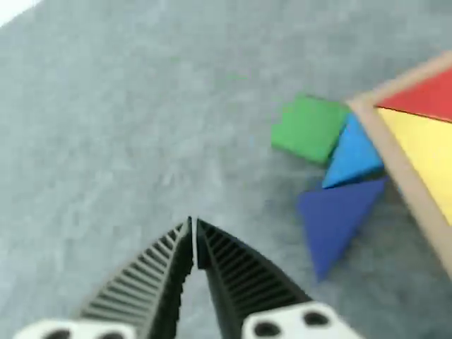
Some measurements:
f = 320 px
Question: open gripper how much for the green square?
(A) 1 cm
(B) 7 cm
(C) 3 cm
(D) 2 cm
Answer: C

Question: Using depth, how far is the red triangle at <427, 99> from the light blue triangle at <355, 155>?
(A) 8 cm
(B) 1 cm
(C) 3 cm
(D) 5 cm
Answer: D

